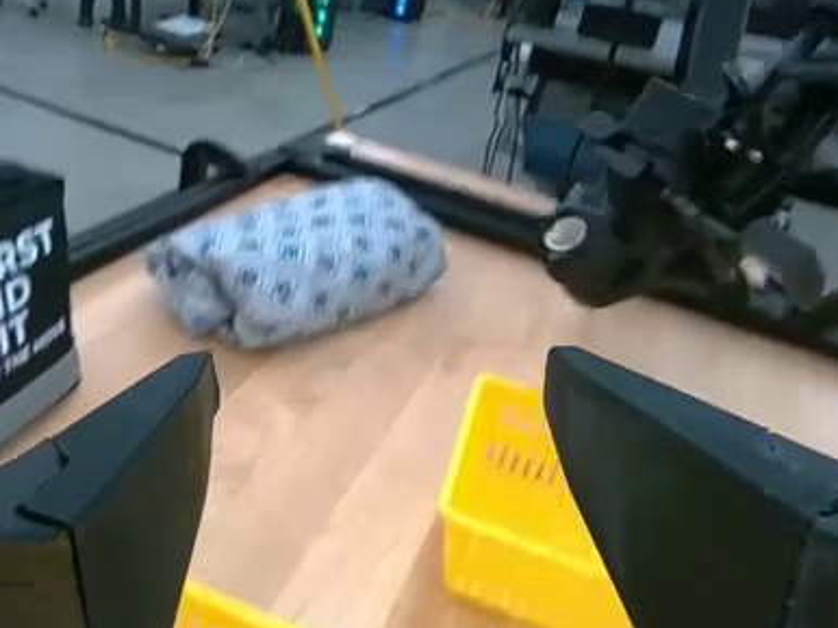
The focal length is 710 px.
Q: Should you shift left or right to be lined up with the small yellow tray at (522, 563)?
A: Right, that's it.
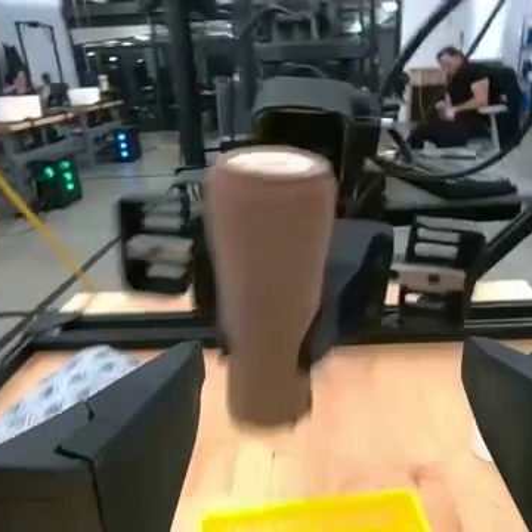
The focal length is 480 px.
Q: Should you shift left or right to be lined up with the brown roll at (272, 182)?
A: Left, that's it.
